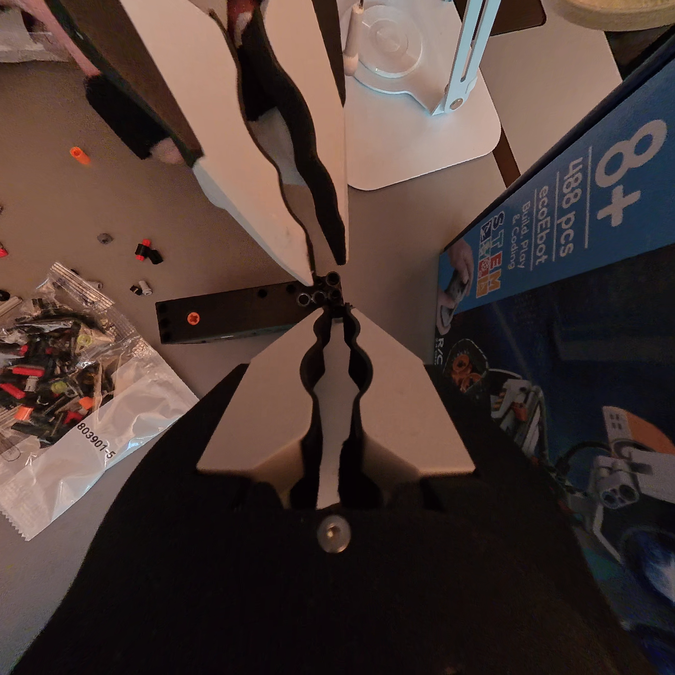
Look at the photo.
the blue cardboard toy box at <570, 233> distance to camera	11.6 cm.
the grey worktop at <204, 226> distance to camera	21.9 cm.
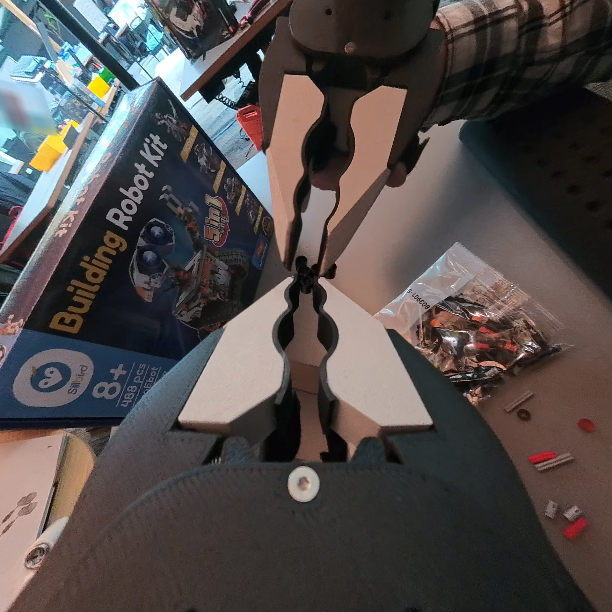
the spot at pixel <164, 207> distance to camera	26.1 cm.
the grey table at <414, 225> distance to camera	30.3 cm.
